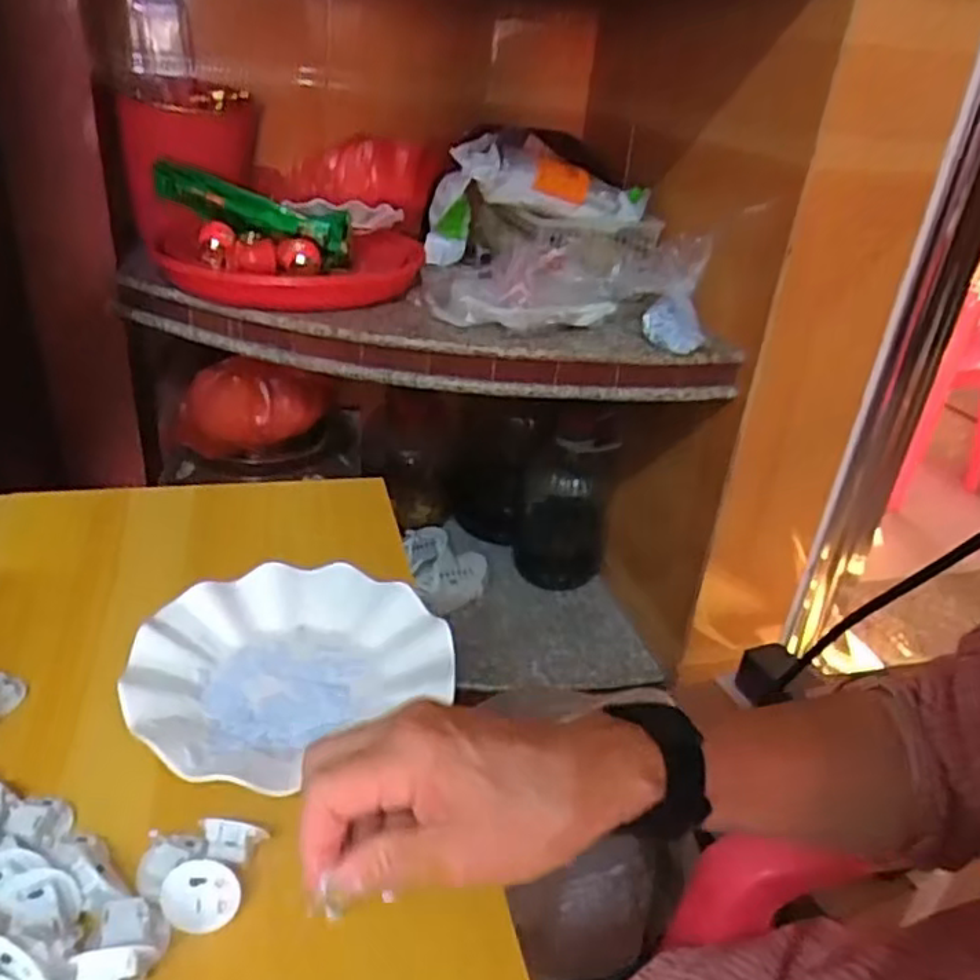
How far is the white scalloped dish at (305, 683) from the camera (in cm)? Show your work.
Opposite edges: (117, 683), (454, 683)
Real span: about 20.3 cm
Span in the image = 454 - 117 = 337 px
Focal length: about 800 px
Depth = focal length * real span / span in the image = 800 * 20.3 / 337 = 48.2 cm
